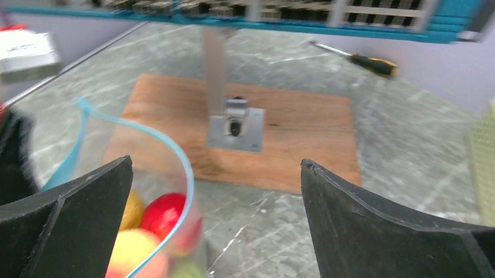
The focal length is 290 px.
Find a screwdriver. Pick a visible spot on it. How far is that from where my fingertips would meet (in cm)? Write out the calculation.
Where the fingertips would meet: pixel (214, 164), depth ~ 14.9 cm
Screwdriver: pixel (361, 58), depth ~ 63.8 cm
Forward = object depth - fingertip depth = 63.8 - 14.9 = 48.9 cm
Right of the fingertips ~ 31.3 cm
Down from the fingertips ~ -17.8 cm
Straight-line distance = sqrt(forward**2 + right**2 + down**2) = sqrt(48.9**2 + 31.3**2 + (-17.8)**2) = 60.7 cm
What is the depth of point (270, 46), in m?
0.689
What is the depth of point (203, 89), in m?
0.587
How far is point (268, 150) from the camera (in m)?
0.505
